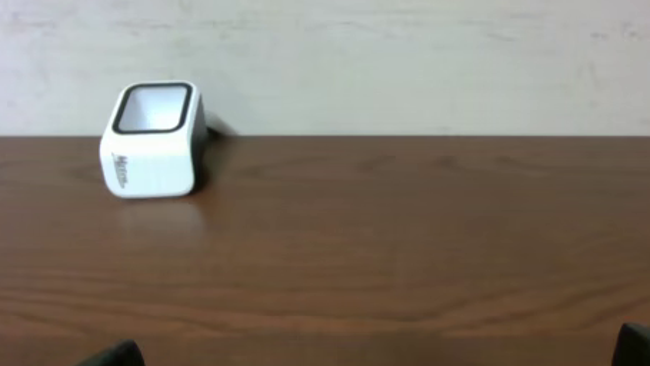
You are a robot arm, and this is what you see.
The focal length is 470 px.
is the camera less than 200 millimeters away from the point at column 155, row 338
Yes or no?
No.
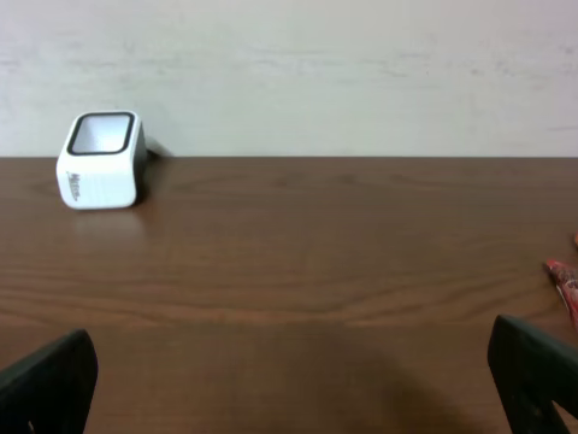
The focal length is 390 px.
is the camera less than 70 millimeters away from the point at column 74, row 339
Yes or no?
No.
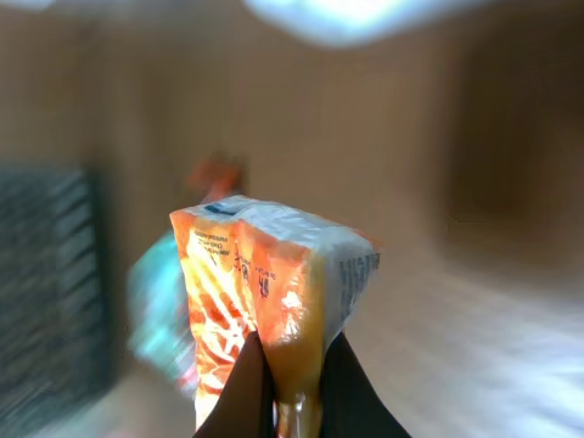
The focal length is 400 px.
is the camera less than 1000 millimeters away from the point at column 74, row 146
Yes or no?
Yes.
